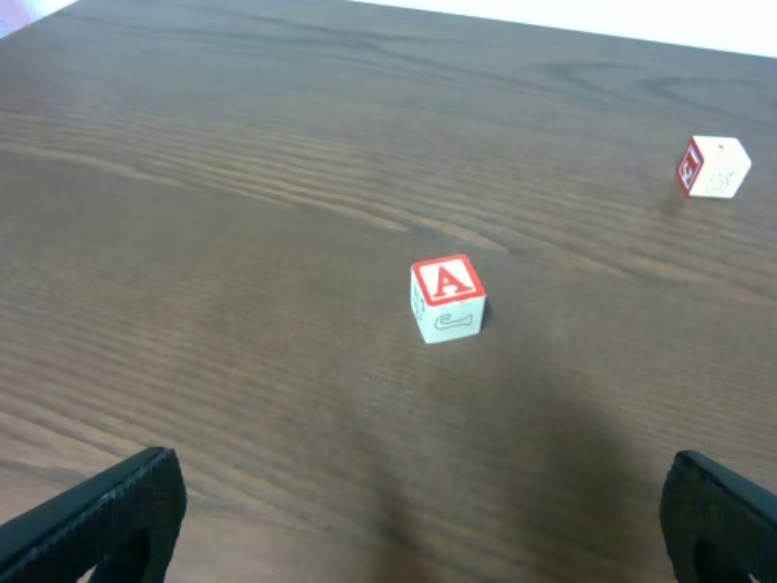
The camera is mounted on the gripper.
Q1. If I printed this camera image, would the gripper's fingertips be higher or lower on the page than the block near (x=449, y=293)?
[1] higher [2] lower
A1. [2] lower

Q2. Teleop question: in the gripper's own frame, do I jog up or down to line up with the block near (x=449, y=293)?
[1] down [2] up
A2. [1] down

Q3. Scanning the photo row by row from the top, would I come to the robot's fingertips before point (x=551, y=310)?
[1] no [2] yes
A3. [1] no

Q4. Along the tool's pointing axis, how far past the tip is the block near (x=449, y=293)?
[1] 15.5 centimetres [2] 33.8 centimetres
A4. [1] 15.5 centimetres

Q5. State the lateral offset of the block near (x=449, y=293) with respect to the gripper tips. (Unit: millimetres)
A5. Right 15 millimetres.

